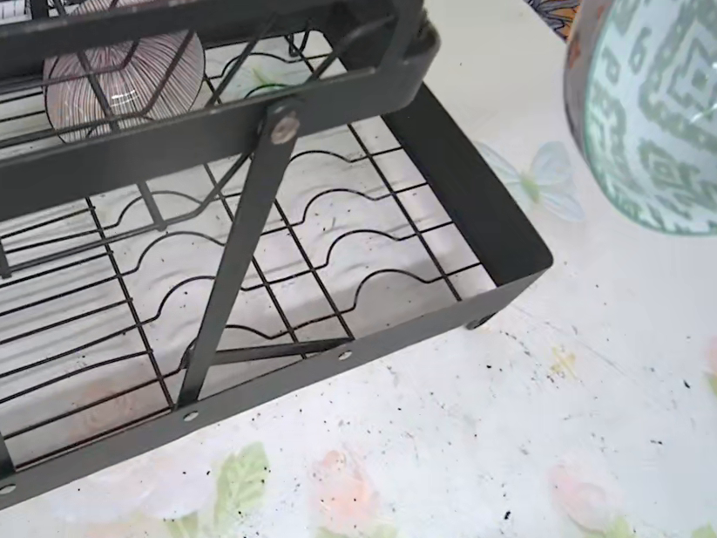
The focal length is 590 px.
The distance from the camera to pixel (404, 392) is 41.4cm.
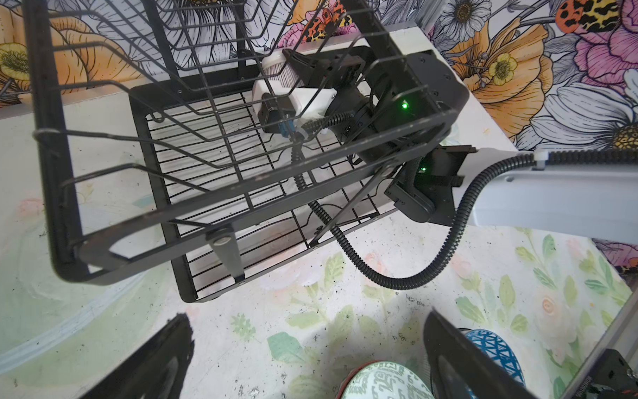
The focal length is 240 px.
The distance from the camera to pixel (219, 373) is 28.3cm.
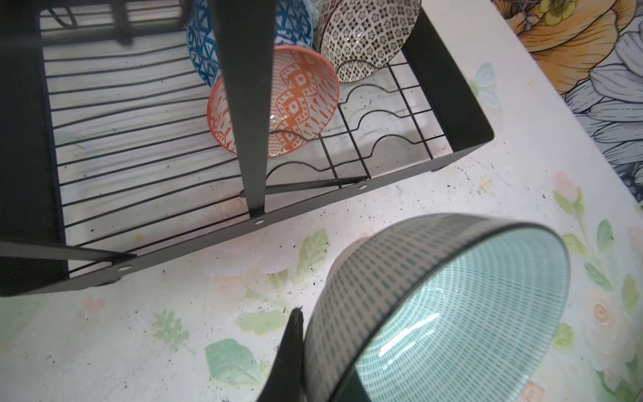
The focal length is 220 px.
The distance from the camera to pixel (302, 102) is 24.3cm.
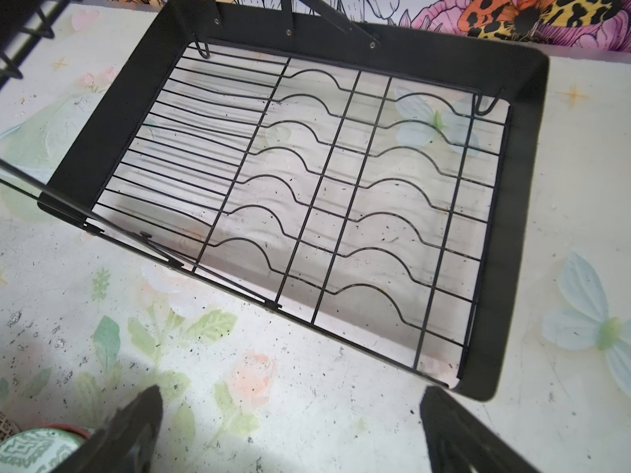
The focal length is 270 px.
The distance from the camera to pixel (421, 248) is 26.7cm.
